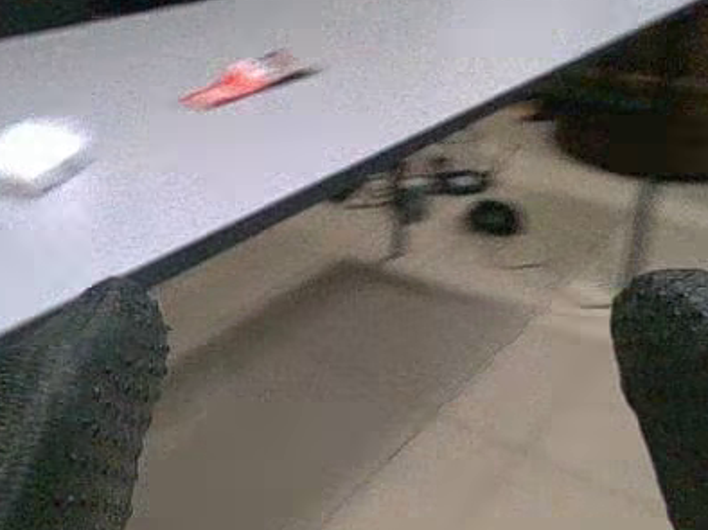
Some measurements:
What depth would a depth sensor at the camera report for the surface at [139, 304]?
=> 94 mm
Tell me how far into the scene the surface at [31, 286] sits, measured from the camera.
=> 349 mm
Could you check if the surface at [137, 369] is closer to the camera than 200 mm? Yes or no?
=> Yes
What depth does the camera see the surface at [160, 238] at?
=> 394 mm
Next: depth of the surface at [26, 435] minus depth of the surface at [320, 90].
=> -579 mm
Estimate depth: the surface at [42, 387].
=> 69 mm
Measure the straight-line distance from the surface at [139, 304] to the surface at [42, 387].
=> 25 mm
